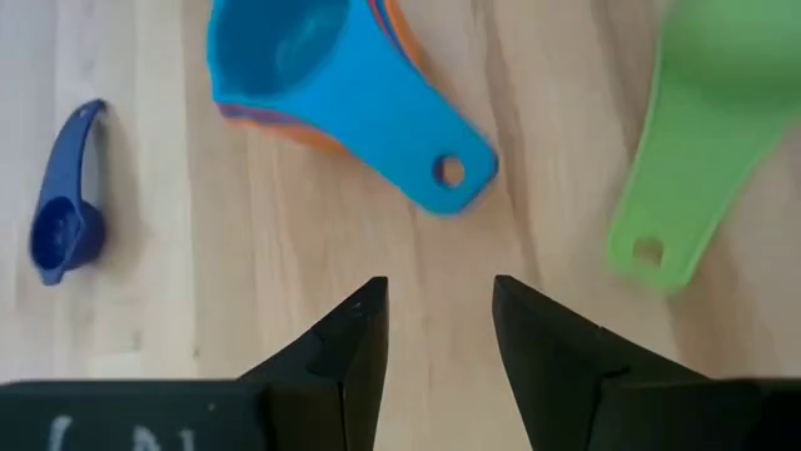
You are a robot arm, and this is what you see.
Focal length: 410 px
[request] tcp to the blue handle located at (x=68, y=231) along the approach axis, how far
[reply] 165 mm
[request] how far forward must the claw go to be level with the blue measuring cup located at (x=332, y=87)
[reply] 61 mm
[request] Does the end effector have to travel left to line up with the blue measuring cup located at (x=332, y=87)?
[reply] Yep
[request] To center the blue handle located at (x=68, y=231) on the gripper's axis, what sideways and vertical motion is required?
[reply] Left 244 mm; down 41 mm
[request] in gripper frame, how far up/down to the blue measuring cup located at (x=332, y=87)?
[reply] Up 54 mm
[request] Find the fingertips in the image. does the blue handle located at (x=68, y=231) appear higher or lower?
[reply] Higher
